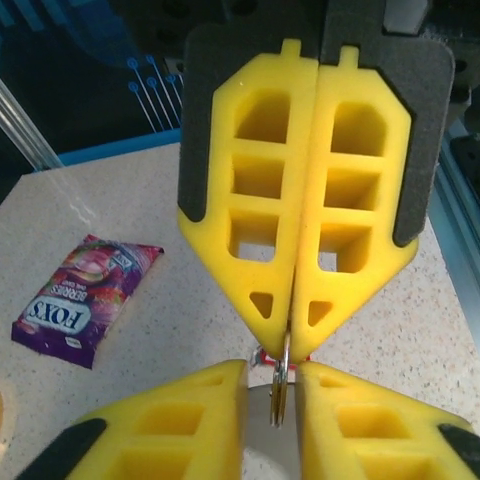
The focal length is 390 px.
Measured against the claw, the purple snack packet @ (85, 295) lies left.
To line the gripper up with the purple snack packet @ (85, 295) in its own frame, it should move 21.6 centimetres to the left and 18.9 centimetres down.
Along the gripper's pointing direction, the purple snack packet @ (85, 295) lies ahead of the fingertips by 30.0 centimetres.
